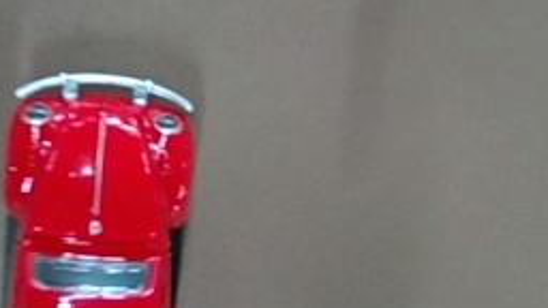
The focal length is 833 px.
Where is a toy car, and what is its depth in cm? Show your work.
Position in the image: (91, 303)
Opposite edges: (10, 291), (174, 303)
Apparent size = sqrt((174 - 10)^2 + (303 - 291)^2) = 164 px
True size ≈ 3.8 cm
Distance = focal length * true size / apparent size = 833 * 3.8 / 164 = 19.3 cm
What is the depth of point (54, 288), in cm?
18.4
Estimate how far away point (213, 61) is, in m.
0.208
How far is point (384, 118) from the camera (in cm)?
21.4
